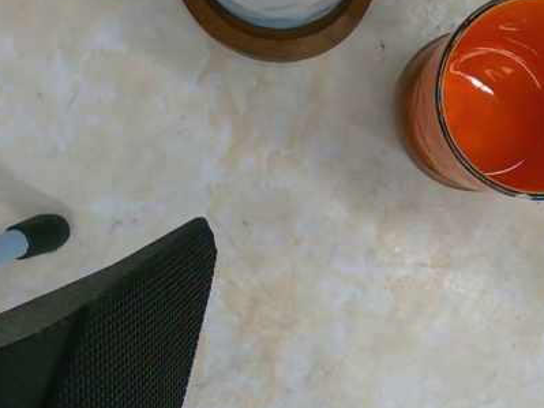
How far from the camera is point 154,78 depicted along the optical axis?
32.2cm

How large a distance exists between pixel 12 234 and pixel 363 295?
17.3cm

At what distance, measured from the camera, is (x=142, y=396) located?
0.113 meters

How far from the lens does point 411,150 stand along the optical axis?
319 mm

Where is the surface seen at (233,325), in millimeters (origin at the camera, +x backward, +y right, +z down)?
(-329, -18, 64)

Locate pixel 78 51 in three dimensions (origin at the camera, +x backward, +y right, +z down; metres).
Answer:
(-0.323, -0.098, -0.080)

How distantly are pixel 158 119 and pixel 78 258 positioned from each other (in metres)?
0.082

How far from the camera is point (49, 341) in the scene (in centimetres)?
8.4

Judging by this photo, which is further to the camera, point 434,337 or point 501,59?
point 434,337

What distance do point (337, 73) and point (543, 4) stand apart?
0.120 m

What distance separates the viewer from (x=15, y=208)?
329mm

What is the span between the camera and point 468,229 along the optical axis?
0.321 metres

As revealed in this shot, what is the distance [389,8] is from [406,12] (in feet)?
0.034

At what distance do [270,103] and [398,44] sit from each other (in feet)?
0.256

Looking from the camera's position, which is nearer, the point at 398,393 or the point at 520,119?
the point at 520,119

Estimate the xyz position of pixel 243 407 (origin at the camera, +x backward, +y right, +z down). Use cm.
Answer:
(-33.1, -1.3, 10.8)

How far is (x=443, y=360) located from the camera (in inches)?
12.83

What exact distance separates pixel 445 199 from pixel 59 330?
26.5 centimetres

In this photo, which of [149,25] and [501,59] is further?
[149,25]

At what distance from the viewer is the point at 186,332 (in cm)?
13.5

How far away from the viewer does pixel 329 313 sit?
0.327 meters
